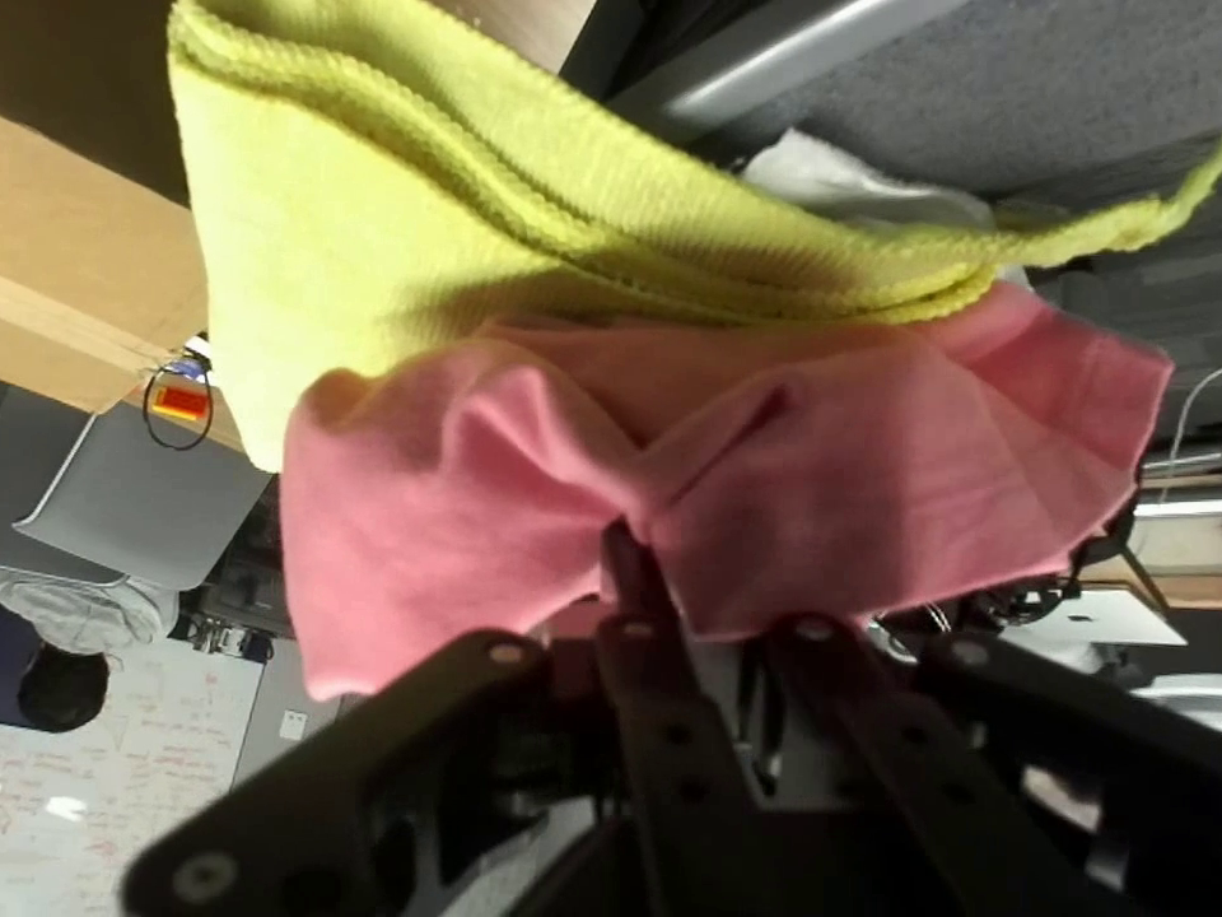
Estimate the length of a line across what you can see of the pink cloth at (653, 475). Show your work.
True span ≈ 17.0 cm
Edge pixels: (283, 530), (1157, 402)
Span in pixels = sqrt((1157 - 283)^2 + (530 - 402)^2) = 883 px
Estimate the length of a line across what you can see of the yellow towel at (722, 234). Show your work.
True span ≈ 18.6 cm
Edge pixels: (200, 234), (1165, 234)
Span in pixels = 1165 - 200 = 965 px
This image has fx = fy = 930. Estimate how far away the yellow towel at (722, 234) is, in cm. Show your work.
Depth = focal length * true span / span in pixels = 930 * 18.6 / 965 = 17.9 cm
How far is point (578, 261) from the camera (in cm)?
17.0
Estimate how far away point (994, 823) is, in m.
0.084
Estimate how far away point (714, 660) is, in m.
0.143
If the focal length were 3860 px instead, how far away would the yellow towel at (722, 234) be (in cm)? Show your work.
Depth = focal length * true span / span in pixels = 3860 * 18.6 / 965 = 74.4 cm
